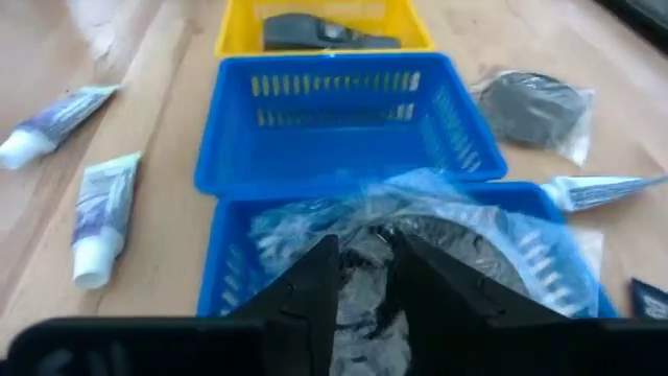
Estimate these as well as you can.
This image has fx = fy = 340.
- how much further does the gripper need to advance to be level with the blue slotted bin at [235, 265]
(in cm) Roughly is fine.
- 3 centimeters
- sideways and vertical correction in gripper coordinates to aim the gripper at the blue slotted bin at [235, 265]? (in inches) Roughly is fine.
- 2 inches to the left, then 1 inch down
